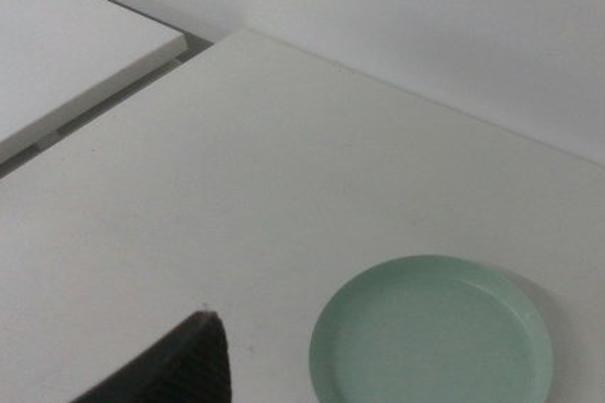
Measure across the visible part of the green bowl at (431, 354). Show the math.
True span ≈ 18.9 cm
Edge pixels: (310, 349), (551, 349)
Span in pixels = 551 - 310 = 241 px
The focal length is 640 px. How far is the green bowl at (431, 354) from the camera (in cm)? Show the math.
Depth = focal length * true span / span in pixels = 640 * 18.9 / 241 = 50.2 cm
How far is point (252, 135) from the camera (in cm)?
71.4
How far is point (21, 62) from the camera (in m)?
0.84
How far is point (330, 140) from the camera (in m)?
0.70
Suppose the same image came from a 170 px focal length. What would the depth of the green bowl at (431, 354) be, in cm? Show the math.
Depth = focal length * true span / span in pixels = 170 * 18.9 / 241 = 13.3 cm
